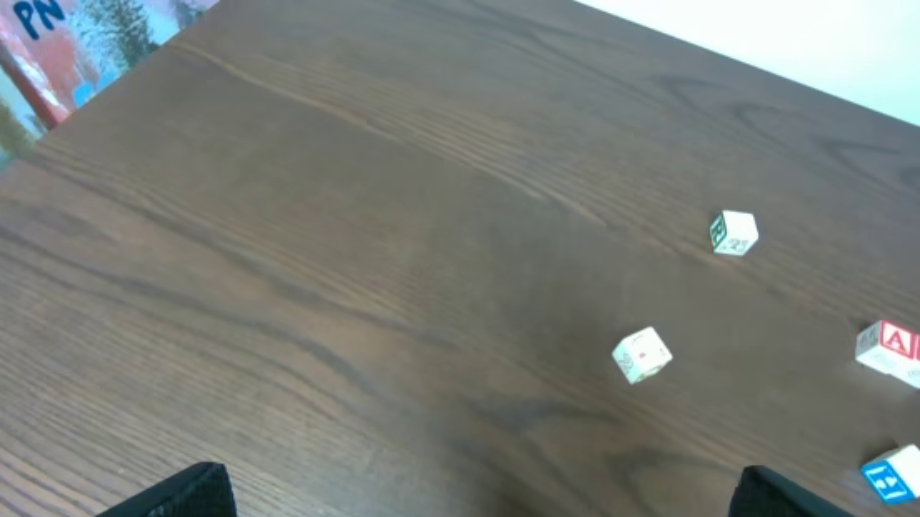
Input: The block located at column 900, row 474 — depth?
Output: 395 millimeters.
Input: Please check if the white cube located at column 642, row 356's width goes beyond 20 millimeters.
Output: Yep.
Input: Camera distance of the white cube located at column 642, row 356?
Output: 425 millimeters.
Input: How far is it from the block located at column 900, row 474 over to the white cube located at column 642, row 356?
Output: 204 millimeters.
